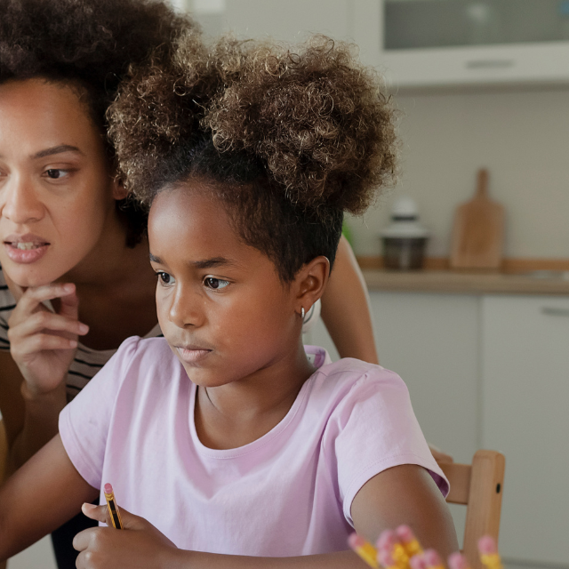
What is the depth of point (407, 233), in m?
3.203
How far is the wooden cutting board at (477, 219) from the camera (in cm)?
319.5
